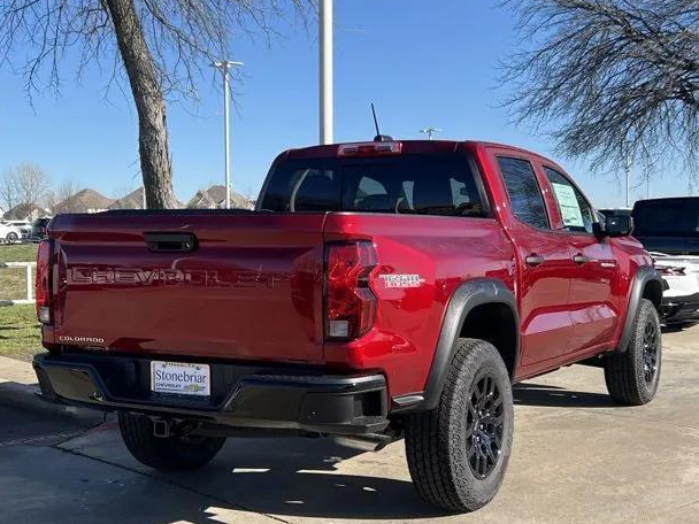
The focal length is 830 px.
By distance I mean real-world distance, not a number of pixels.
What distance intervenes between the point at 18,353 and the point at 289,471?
5317mm

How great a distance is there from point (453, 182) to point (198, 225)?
189 cm

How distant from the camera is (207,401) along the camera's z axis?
12.9 ft

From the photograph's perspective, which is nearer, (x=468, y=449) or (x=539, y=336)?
(x=468, y=449)

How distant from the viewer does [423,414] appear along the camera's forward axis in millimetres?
4239

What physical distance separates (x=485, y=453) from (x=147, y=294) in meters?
2.02

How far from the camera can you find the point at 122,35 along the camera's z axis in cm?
923

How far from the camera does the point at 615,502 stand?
468 centimetres

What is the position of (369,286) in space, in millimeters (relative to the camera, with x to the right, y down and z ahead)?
(88, 109, 3668)

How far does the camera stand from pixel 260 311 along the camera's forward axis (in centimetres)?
378

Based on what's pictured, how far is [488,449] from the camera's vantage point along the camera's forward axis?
4.63m

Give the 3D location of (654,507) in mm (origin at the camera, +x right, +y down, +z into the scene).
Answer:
(1679, 1350, 4595)

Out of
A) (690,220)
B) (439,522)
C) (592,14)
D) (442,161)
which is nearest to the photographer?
(439,522)

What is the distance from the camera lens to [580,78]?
16712 mm

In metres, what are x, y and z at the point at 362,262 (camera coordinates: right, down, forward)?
(0.06, 0.00, 3.65)

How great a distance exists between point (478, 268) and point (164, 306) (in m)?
1.67

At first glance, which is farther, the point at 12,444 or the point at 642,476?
the point at 12,444

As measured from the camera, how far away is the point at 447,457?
4.20m

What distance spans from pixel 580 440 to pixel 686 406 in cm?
168

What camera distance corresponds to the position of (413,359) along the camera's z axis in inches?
155

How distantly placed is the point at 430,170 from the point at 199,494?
2.43 m

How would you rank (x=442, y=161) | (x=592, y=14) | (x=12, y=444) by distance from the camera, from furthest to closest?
(x=592, y=14), (x=12, y=444), (x=442, y=161)

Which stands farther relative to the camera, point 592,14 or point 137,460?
point 592,14
